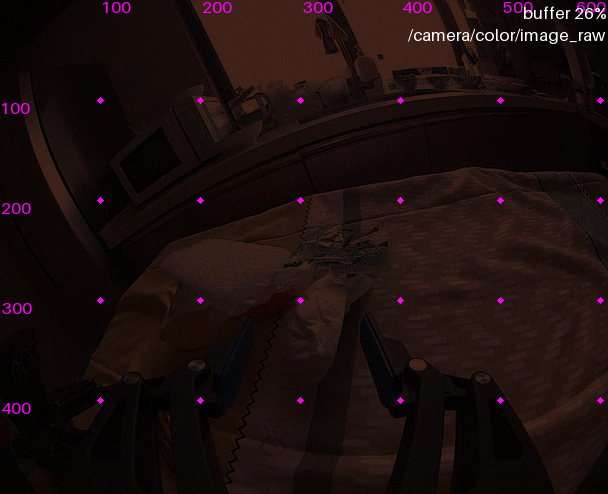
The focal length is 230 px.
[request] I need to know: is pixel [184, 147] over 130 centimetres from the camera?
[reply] nope
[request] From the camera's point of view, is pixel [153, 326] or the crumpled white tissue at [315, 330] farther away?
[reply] pixel [153, 326]
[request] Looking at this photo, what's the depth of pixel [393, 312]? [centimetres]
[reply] approx. 16.4 centimetres
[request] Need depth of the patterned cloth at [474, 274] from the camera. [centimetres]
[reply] approx. 15.4 centimetres
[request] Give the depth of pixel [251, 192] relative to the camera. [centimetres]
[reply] approx. 57.8 centimetres
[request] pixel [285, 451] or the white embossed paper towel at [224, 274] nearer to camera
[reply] pixel [285, 451]
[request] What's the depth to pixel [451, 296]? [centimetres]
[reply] approx. 15.1 centimetres
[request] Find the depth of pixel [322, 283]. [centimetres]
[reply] approx. 16.8 centimetres
